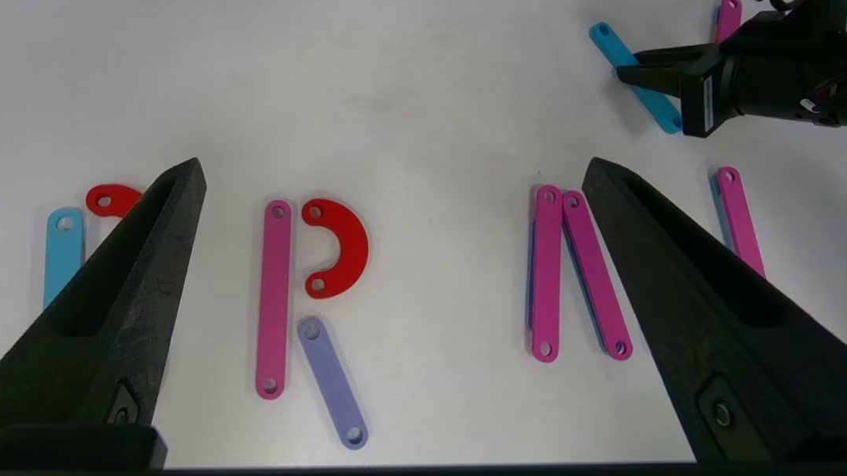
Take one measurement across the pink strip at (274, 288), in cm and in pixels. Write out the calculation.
Actual span ≈ 12.9 cm
Endpoints: (269, 399), (279, 200)
Span in the image = √((279 - 269)² + (399 - 200)²) = 199 px
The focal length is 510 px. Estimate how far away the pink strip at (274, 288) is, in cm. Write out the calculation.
Depth = focal length × actual span / span in the image = 510 × 12.9 / 199 = 33.1 cm
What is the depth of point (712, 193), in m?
0.427
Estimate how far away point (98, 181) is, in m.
0.334
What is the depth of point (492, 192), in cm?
38.8
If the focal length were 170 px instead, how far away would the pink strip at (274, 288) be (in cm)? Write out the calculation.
Depth = focal length × actual span / span in the image = 170 × 12.9 / 199 = 11.0 cm
